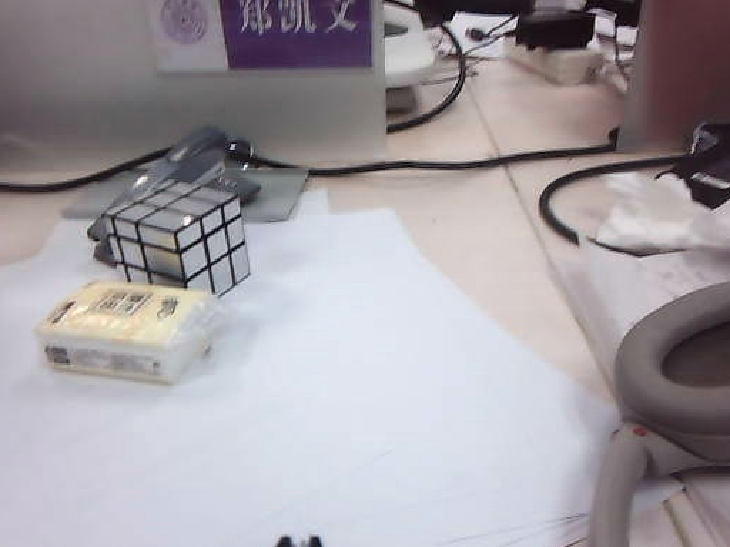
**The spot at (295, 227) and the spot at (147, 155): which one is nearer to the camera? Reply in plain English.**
Looking at the spot at (295, 227) and the spot at (147, 155), the camera sits closer to the spot at (295, 227).

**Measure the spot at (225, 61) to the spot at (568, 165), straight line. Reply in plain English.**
As the crow flies, the spot at (225, 61) to the spot at (568, 165) is 12.0 inches.

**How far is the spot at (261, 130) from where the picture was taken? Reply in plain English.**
Along the camera's viewing axis, the spot at (261, 130) is 22.9 inches out.

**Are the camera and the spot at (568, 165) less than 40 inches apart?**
yes

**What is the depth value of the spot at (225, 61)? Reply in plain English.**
The camera's distance to the spot at (225, 61) comes out to 21.4 inches.

